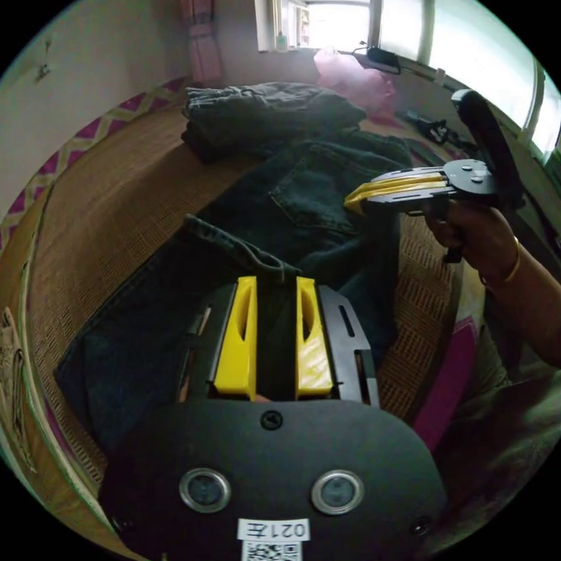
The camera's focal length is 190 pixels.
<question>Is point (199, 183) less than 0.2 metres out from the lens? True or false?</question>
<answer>false</answer>
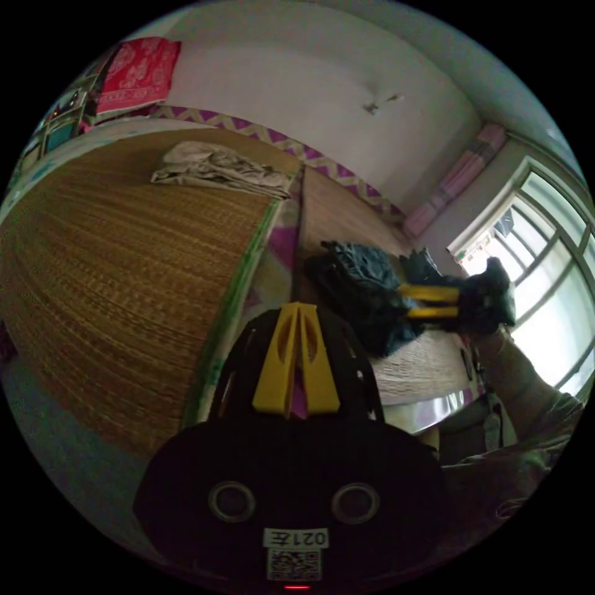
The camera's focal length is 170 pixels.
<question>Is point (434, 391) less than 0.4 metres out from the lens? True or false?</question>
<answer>false</answer>
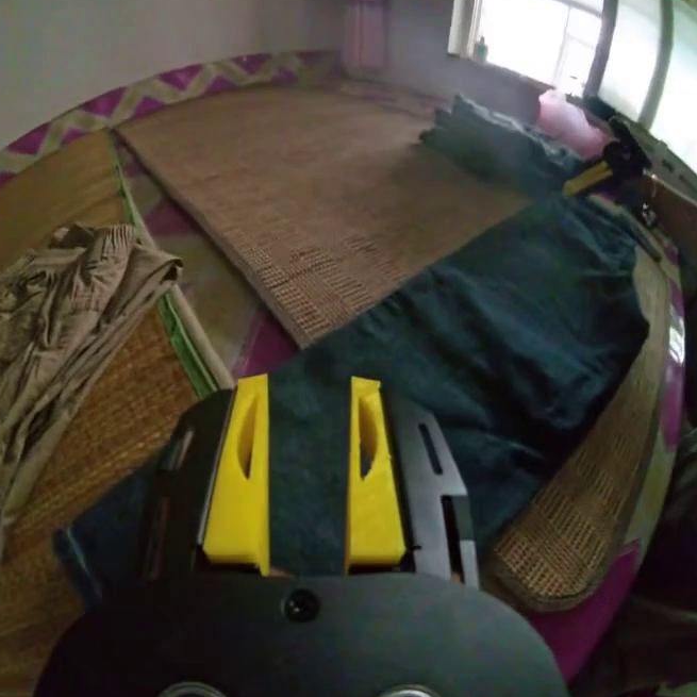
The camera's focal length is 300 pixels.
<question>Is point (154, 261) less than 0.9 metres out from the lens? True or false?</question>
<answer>true</answer>
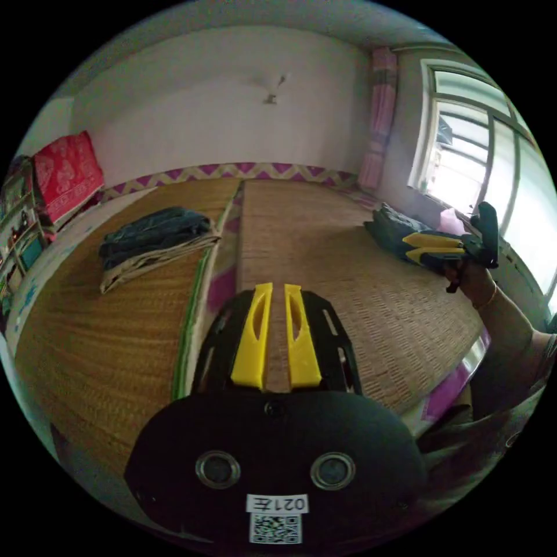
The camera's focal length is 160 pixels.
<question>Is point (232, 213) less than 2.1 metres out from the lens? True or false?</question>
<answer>true</answer>
